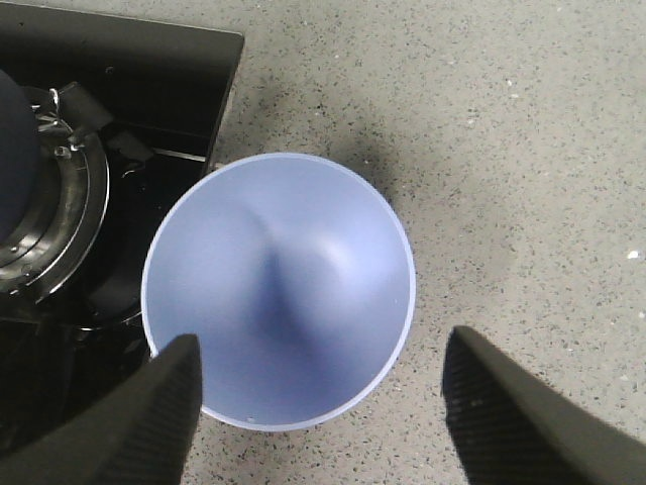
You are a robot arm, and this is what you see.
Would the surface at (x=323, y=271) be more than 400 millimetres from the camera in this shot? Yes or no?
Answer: no
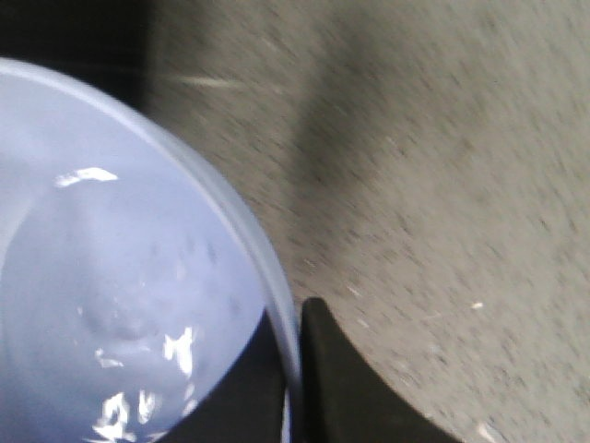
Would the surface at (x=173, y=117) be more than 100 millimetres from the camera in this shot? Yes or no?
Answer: yes
